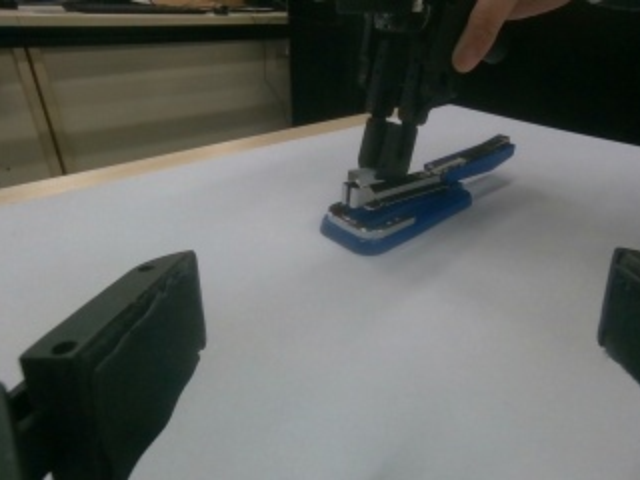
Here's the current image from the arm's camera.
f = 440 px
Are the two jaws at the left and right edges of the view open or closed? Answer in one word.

Open

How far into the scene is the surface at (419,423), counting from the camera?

17.9 centimetres

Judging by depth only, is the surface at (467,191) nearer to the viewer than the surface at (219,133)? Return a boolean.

true

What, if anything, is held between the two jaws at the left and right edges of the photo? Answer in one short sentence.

Nothing is held between those two jaws.

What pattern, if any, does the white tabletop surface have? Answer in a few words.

None, it's plain

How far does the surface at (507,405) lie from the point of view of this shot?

18.6 centimetres

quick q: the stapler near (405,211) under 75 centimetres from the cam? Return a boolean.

true

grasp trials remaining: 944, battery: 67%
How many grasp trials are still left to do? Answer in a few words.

944 grasp trials

